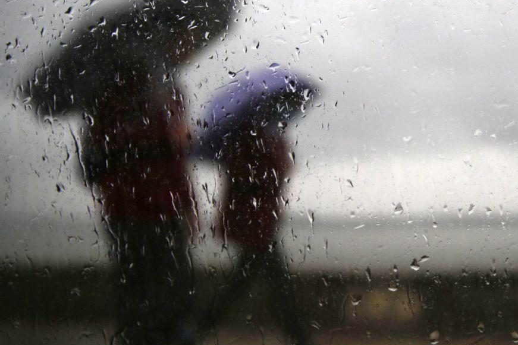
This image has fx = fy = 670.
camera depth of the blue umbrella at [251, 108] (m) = 3.488
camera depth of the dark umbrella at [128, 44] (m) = 3.555
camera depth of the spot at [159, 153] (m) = 3.487
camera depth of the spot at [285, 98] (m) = 3.478
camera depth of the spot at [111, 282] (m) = 3.454
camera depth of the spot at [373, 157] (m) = 3.438
